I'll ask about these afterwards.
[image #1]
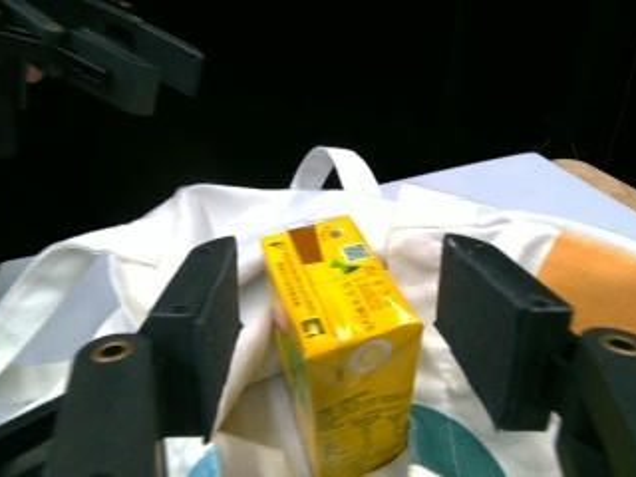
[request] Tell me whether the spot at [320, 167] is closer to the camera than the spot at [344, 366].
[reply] No.
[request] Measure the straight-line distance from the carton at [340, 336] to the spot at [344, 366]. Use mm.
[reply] 11 mm.
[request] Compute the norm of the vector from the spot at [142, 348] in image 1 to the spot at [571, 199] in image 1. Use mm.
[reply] 406 mm.
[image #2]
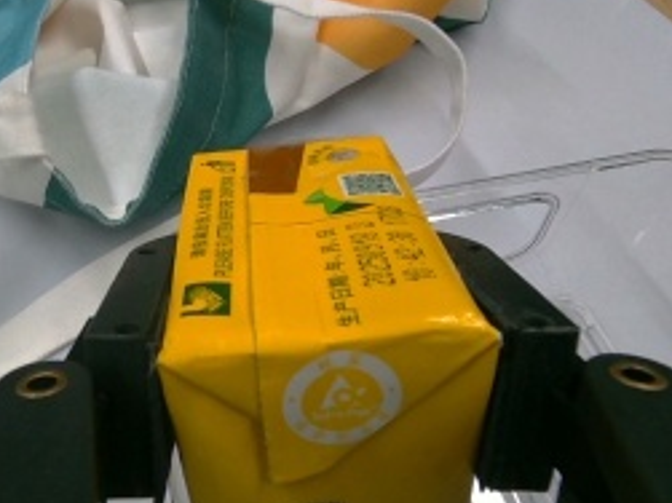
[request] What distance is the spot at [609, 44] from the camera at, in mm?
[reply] 366 mm.
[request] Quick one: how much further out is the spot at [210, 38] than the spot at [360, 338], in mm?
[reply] 175 mm.
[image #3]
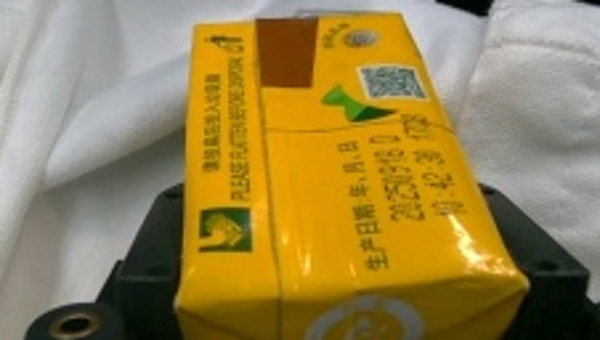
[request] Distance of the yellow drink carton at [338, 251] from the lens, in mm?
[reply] 60 mm.
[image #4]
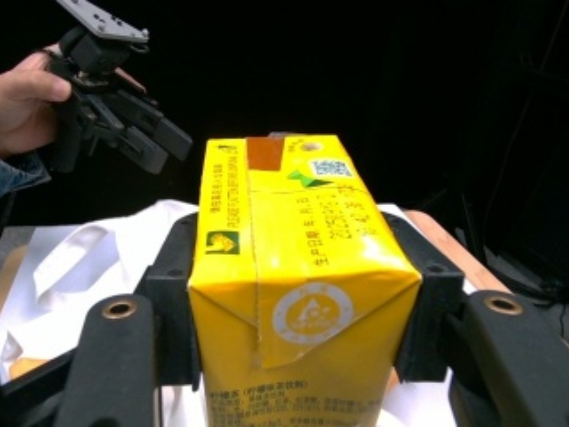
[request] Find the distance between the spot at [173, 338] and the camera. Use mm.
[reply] 71 mm.
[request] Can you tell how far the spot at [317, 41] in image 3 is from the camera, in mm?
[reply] 86 mm.
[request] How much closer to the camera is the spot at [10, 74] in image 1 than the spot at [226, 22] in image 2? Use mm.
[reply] 64 mm.
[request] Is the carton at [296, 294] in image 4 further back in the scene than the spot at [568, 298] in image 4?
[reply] No.
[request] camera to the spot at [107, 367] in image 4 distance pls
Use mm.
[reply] 50 mm.
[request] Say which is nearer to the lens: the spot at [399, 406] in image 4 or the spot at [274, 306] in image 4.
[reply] The spot at [274, 306] in image 4.
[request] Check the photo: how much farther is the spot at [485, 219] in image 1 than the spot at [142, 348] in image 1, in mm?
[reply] 120 mm.
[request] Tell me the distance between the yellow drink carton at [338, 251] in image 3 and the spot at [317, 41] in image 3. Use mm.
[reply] 38 mm.
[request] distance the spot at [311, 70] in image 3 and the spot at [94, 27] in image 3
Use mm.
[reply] 105 mm.
